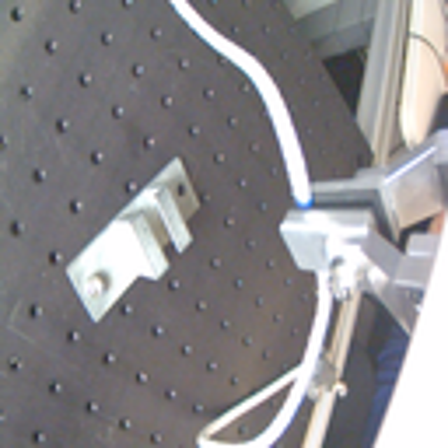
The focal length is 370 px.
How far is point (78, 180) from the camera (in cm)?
19.8
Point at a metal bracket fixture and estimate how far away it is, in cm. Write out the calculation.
Position in the image: (131, 246)
Edges: (81, 303), (190, 194)
Span in pixels = √((190 - 81)² + (303 - 194)²) = 154 px
Actual span ≈ 8.7 cm
Distance from the camera = focal length × actual span / span in pixels = 370 × 8.7 / 154 = 20.9 cm
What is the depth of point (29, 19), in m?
0.177
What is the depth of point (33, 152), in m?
0.181
